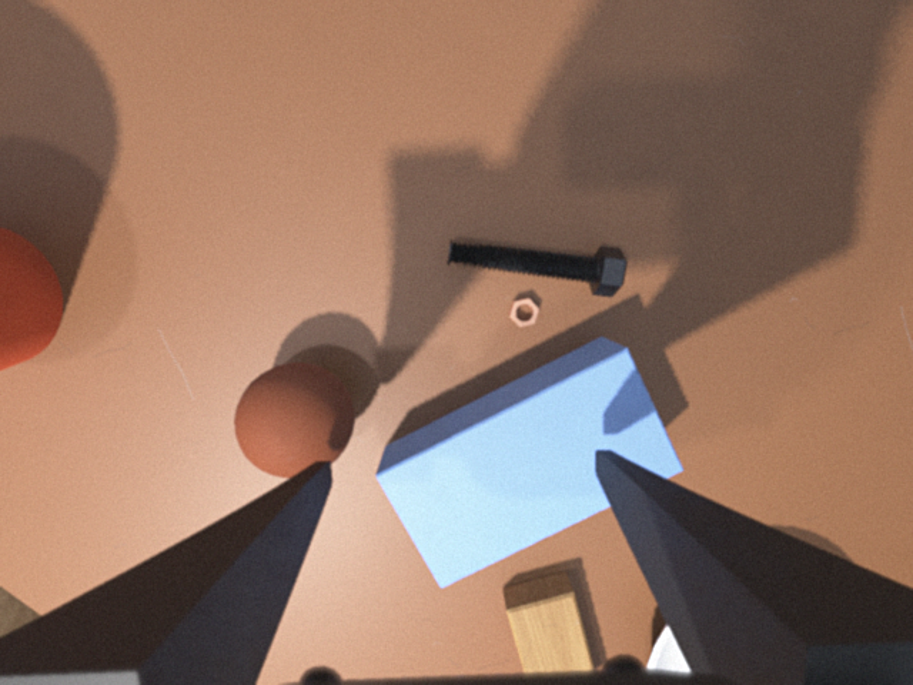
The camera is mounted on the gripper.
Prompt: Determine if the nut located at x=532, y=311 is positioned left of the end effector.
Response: No.

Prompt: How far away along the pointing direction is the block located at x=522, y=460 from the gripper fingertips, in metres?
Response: 0.012

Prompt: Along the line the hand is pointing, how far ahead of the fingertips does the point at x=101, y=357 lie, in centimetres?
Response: 3.8

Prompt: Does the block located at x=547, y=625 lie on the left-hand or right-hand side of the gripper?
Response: right

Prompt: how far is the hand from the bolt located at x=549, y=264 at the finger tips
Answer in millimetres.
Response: 75

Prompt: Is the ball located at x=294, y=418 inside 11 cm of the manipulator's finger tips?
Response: Yes.

